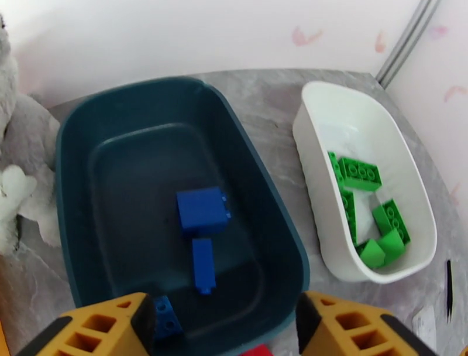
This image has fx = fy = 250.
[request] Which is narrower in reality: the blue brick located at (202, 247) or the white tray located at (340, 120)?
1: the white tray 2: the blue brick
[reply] 2
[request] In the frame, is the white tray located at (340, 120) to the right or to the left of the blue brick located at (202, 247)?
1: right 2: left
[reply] 1
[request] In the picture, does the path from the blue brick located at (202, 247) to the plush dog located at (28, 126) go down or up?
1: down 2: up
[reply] 2
